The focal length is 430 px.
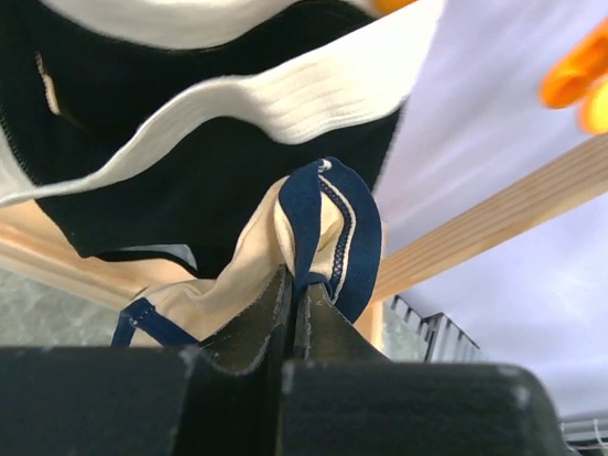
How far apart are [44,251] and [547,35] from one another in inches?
19.68

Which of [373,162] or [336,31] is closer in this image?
[336,31]

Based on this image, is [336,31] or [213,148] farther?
[213,148]

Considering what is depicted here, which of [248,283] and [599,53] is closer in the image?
[599,53]

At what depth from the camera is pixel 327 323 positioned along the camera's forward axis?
9.3 cm

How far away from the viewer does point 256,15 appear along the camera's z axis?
0.129 m

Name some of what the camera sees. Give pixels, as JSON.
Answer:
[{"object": "black garment", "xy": [188, 187]}]

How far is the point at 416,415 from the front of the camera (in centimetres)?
3.0

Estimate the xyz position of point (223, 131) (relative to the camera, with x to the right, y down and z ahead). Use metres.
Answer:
(-0.029, -0.035, 0.155)

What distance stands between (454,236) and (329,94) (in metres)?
0.343

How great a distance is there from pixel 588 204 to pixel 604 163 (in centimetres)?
18.4

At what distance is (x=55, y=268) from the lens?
0.360 metres

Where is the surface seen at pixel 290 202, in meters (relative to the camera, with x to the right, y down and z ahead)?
(-0.004, -0.008, 0.133)

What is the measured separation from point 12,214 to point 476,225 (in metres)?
0.413

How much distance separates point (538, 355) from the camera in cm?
66.3

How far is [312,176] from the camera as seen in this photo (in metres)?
0.137

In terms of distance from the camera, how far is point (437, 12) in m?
0.115

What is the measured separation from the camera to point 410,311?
0.670 m
